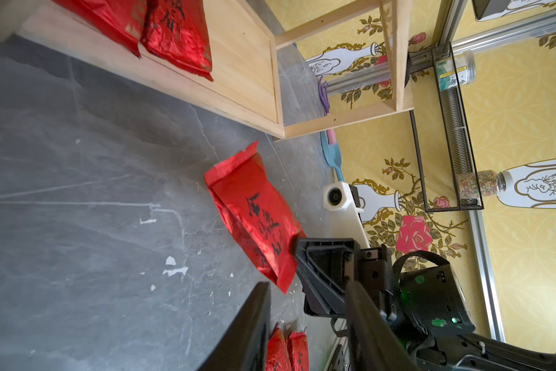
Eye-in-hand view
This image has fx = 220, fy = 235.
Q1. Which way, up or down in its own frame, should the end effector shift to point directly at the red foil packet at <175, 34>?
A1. To aim directly at the red foil packet at <175, 34>, the end effector must shift, in its own frame, up.

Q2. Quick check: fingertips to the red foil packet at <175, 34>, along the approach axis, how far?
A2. Roughly 14.5 cm.

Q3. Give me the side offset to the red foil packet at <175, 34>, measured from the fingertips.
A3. 10.7 cm to the left or so.

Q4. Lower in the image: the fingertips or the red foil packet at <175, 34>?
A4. The fingertips are lower in the image.

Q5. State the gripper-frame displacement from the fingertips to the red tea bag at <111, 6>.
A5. Move 12.5 cm to the left, 11.5 cm up and 10.7 cm forward.

